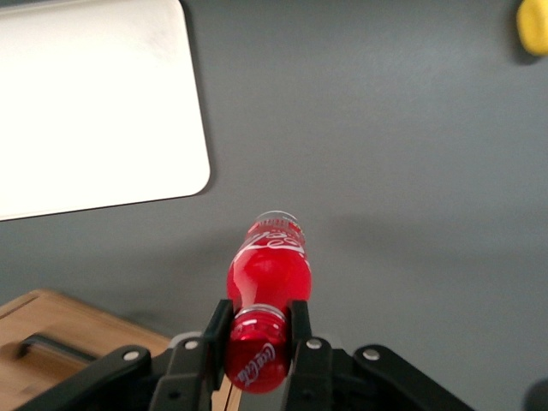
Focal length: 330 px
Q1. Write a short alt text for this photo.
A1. A red Coca-Cola bottle and a black gripper on a grey surface, with a flat white object and a wooden item nearby.

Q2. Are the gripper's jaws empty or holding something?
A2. The jaws are holding something, as they are closed around a bottle.

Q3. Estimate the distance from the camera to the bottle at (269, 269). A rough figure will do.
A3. About 168 millimetres

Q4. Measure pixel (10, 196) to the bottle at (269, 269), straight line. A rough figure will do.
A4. About 491 millimetres

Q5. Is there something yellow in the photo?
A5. Yes, part of a yellow object shows in the top right corner.

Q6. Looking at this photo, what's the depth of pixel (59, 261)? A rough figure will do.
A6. About 490 millimetres

